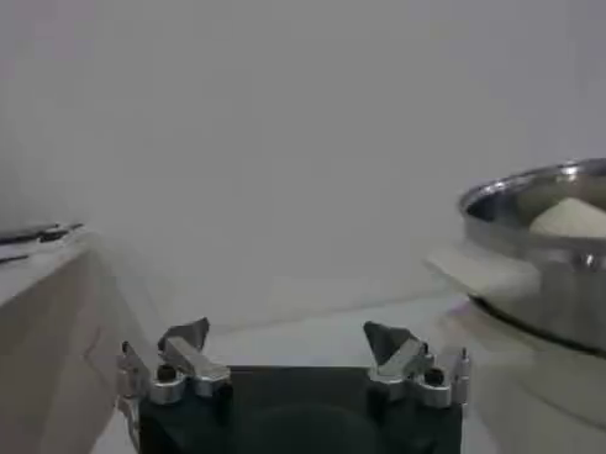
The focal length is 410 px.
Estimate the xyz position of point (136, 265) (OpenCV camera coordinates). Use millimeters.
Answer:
(-286, 67, 675)

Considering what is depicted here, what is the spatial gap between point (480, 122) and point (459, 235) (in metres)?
0.177

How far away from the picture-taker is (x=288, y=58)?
615 mm

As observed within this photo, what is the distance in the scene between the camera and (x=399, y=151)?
65.1 cm

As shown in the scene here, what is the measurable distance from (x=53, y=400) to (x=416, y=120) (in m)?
0.805

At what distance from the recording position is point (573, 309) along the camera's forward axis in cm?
26.9

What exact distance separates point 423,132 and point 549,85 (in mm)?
193

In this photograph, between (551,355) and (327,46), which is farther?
(327,46)

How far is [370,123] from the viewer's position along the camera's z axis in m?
0.640

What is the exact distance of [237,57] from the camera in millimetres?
612

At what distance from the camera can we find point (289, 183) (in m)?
0.655

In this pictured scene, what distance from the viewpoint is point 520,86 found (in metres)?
0.636

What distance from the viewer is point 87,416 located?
0.723m

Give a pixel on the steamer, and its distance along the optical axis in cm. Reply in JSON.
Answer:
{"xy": [580, 278], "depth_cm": 26.0}

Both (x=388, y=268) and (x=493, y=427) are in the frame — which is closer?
(x=493, y=427)

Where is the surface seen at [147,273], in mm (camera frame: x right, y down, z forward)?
(-267, 79, 678)

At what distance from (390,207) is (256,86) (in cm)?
28.5

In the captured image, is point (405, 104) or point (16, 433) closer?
point (405, 104)
